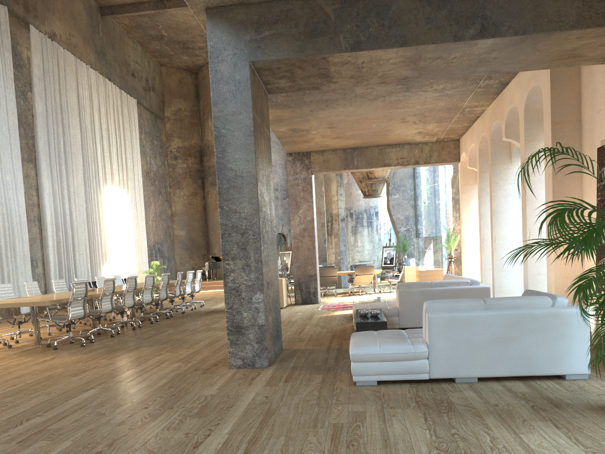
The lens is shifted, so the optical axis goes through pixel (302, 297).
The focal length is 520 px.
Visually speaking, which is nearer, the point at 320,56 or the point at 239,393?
the point at 239,393

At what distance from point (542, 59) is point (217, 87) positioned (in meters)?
3.65

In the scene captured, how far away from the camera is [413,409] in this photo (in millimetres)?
3868

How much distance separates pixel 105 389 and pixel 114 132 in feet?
60.3

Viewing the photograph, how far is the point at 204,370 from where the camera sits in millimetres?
5699

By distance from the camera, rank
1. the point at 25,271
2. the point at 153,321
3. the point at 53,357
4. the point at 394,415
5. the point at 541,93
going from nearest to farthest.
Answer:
the point at 394,415 < the point at 53,357 < the point at 541,93 < the point at 153,321 < the point at 25,271

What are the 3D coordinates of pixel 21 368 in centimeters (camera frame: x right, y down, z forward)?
(-350, 89, 647)

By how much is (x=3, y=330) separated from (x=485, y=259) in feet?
34.2

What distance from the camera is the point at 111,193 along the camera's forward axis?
2042 centimetres

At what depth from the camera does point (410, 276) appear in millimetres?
17409

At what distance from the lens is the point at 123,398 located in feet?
15.3

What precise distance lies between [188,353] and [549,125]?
567 centimetres

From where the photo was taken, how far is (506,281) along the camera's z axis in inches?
396

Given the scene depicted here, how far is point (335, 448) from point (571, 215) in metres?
2.26

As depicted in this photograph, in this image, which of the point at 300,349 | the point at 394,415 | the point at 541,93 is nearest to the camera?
the point at 394,415

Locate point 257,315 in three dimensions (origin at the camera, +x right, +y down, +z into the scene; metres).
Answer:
(-0.49, 0.20, 5.67)

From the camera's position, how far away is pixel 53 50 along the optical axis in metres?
16.8

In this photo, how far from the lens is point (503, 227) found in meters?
9.99

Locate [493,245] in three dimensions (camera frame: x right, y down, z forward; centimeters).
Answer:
(369, -101, 1003)

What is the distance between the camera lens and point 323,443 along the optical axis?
3258mm

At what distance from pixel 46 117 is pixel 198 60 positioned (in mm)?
12280

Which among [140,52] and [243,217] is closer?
[243,217]

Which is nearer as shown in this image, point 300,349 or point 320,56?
point 320,56
